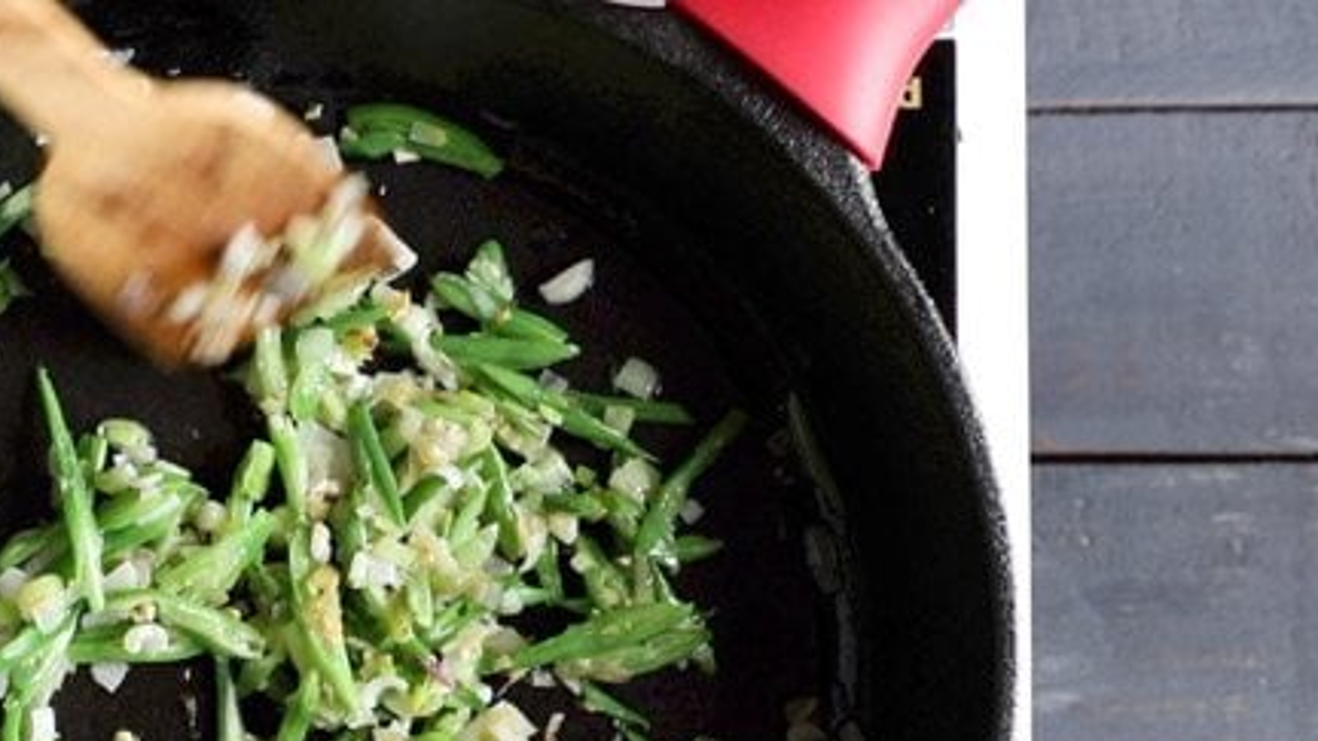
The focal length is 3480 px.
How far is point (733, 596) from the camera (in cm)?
71.2
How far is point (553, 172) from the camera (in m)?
0.715
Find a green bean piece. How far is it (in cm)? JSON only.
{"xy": [74, 498], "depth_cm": 69.4}
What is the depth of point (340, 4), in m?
0.690
